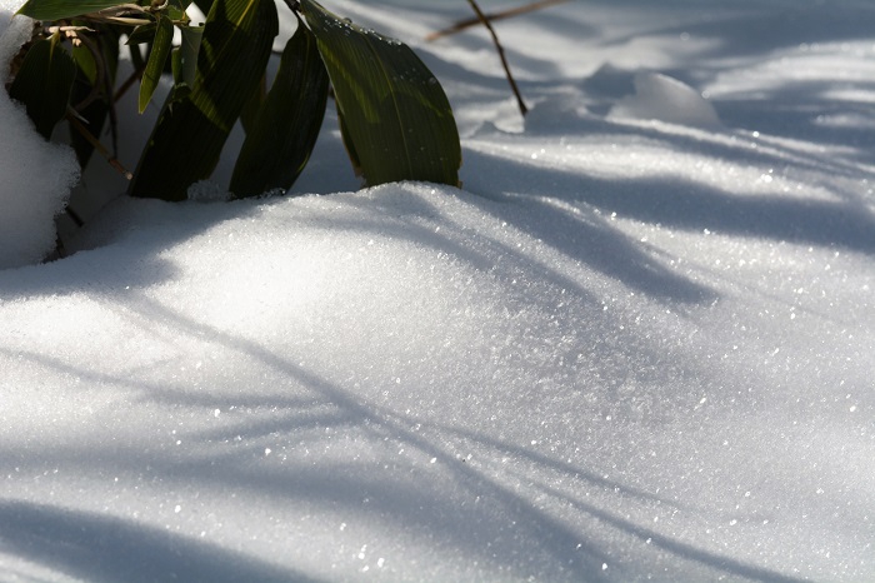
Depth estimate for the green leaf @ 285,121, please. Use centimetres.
Approximately 109.1 cm.
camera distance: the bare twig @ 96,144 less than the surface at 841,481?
No
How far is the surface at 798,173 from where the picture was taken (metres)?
Close to 1.213 m.
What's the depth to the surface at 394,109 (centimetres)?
Approximately 107.9 cm.
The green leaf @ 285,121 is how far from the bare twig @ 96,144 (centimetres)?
That's roughly 12.4 cm.
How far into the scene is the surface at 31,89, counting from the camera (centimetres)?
Depth: 105.7 cm.
